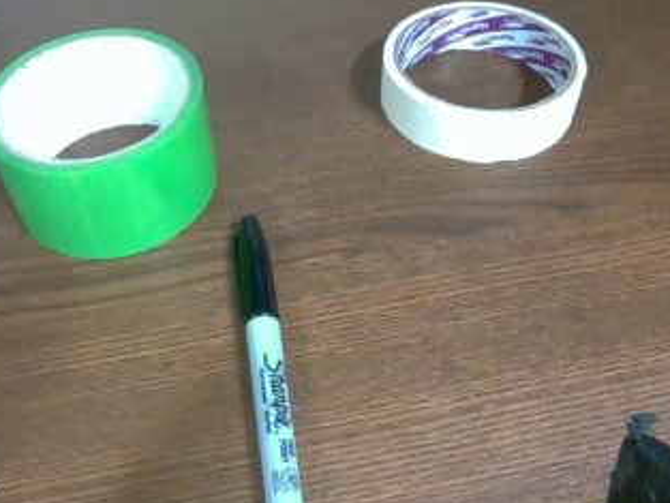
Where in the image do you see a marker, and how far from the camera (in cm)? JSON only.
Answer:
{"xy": [268, 386], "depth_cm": 23.3}

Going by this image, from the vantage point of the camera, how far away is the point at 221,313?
264 mm

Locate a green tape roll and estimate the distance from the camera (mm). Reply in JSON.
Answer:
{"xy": [108, 183], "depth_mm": 247}

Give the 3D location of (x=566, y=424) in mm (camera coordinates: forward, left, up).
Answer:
(239, -75, -57)

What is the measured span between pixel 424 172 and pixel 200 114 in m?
0.104

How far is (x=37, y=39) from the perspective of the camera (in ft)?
1.232

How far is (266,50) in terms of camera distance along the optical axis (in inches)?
14.47

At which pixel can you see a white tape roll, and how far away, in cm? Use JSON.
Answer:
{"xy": [482, 118], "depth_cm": 30.0}

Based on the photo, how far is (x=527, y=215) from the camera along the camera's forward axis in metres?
0.296

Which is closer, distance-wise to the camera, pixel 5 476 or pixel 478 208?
pixel 5 476

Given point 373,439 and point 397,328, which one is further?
point 397,328

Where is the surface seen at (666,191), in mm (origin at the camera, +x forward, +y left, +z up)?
(305, -139, 26)

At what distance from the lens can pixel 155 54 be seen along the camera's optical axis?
291 mm

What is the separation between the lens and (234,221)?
0.291 metres

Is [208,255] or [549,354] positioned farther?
[208,255]

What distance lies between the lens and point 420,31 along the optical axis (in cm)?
34.5

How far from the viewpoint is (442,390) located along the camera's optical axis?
245 millimetres

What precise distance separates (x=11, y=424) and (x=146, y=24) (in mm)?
243

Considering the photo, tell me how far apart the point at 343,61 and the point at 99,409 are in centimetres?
21.6

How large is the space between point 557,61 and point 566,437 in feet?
0.595
